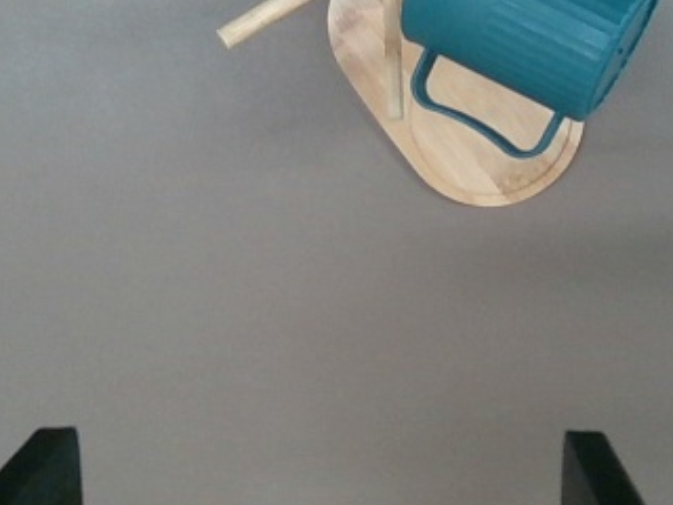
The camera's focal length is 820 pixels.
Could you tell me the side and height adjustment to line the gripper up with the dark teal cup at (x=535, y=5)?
right 80 millimeters / up 116 millimeters
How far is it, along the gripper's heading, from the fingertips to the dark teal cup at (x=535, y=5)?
~196 millimeters
